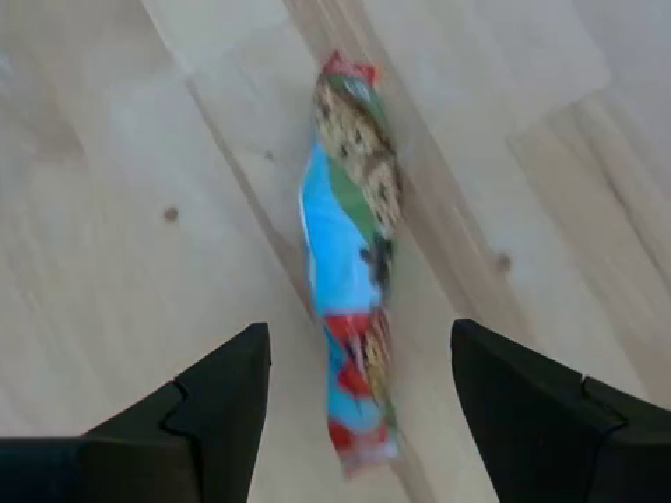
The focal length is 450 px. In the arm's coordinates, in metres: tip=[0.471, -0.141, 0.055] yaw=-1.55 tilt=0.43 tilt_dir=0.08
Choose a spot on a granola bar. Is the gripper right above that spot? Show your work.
Granola bar: pixel (351, 259)
Going straight down, the gripper lands at: (352, 327)
Offset right in the image ≈ 0.000 m
Offset up in the image ≈ 0.020 m
Image right, in the arm's axes = (cos(yaw), sin(yaw)) = (cos(-1.55), sin(-1.55)) = (0.021, -1.000)
Image up, in the arm's axes = (-sin(yaw), cos(yaw)) = (1.000, 0.021)
Move = offset right × image right + offset up × image up = 0.000 × (0.021, -1.000) + 0.020 × (1.000, 0.021) = (0.020, 0.000) m
Target = tip + move = (0.471, -0.141) + (0.020, 0.000) = (0.491, -0.141) m
Distance to move = √(0.020² + 0.000²) = 0.02000 m
Lined up (within 0.02 m)? 0.02000 ≥ 0.02, so no
